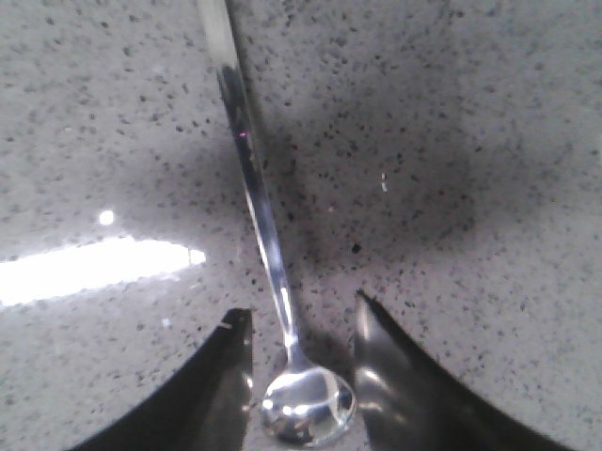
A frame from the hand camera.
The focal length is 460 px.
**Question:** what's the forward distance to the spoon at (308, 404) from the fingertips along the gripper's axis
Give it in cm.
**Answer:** 4.7 cm from the fingertips.

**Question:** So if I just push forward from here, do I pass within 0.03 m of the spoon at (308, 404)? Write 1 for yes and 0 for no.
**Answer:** 0

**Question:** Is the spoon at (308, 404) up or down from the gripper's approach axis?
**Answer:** Go down.

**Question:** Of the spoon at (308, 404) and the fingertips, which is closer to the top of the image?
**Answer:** The fingertips are nearer the top of the image than the spoon at (308, 404).

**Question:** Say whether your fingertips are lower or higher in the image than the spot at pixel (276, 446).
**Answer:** The fingertips are higher in the image.

